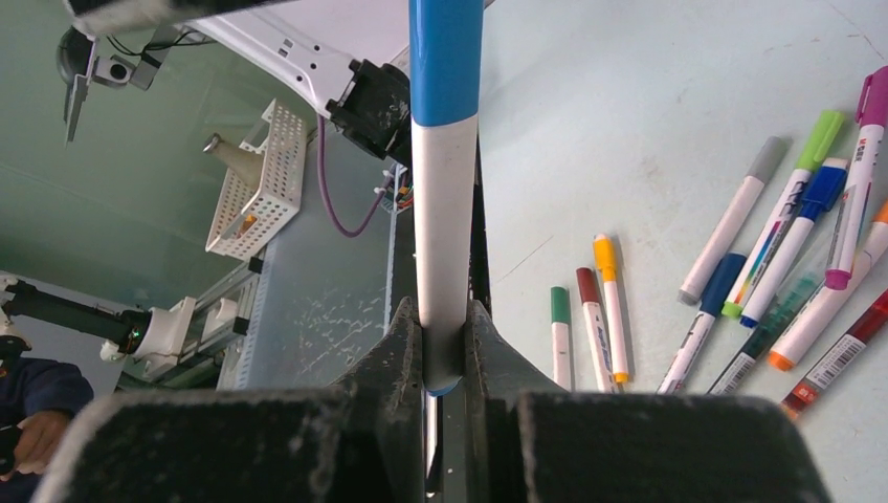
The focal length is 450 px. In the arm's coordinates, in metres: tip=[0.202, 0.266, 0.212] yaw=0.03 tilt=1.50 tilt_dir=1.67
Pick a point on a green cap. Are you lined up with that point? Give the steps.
Green cap: at (830, 119)
Spot straight below the gripper: (673, 416)
Offset right in the picture ≈ 0.139 m
Offset up in the picture ≈ 0.147 m
Picture right, in the arm's axes = (cos(yaw), sin(yaw)) = (cos(0.03), sin(0.03)) = (1.000, 0.030)
Picture up, in the arm's axes = (-sin(yaw), cos(yaw)) = (-0.030, 1.000)
Move = offset right * picture right + offset up * picture up = 0.139 * (1.000, 0.030) + 0.147 * (-0.030, 1.000) = (0.135, 0.151) m
Target = tip + move = (0.202, 0.266) + (0.135, 0.151) = (0.337, 0.417) m
Length of the move = sqrt(0.135^2 + 0.151^2) = 0.203 m
Lined up (within 0.02 m)? 0.203 >= 0.02, so no
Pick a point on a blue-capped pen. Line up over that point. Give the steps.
Blue-capped pen: at (827, 183)
Spot straight below the gripper: (673, 416)
Offset right in the picture ≈ 0.122 m
Offset up in the picture ≈ 0.106 m
Picture right, in the arm's axes = (cos(yaw), sin(yaw)) = (cos(0.03), sin(0.03)) = (1.000, 0.030)
Picture up, in the arm's axes = (-sin(yaw), cos(yaw)) = (-0.030, 1.000)
Move = offset right * picture right + offset up * picture up = 0.122 * (1.000, 0.030) + 0.106 * (-0.030, 1.000) = (0.119, 0.110) m
Target = tip + move = (0.202, 0.266) + (0.119, 0.110) = (0.321, 0.376) m
Length of the move = sqrt(0.119^2 + 0.110^2) = 0.162 m
Already lined up (within 0.02 m)? 0.162 >= 0.02, so no
